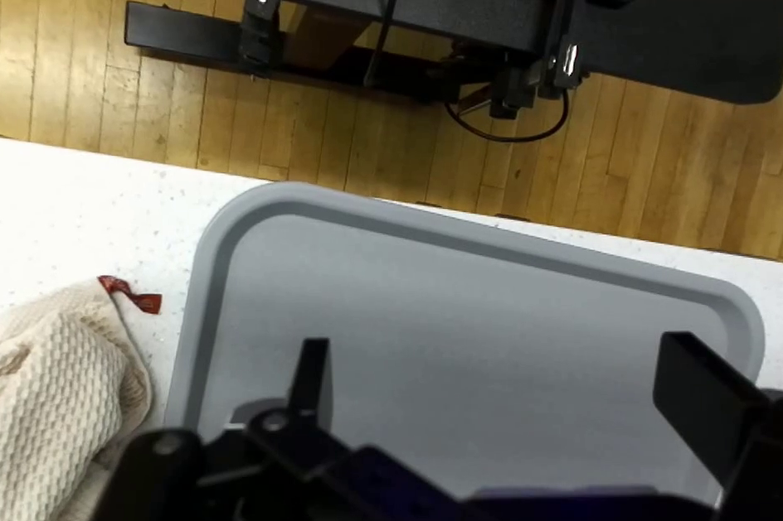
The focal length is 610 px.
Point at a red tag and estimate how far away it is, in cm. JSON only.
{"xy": [148, 301], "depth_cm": 36.2}
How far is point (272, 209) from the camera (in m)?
0.363
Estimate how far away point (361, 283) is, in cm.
38.9
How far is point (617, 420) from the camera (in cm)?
45.3
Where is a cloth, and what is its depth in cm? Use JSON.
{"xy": [7, 425], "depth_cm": 28.4}
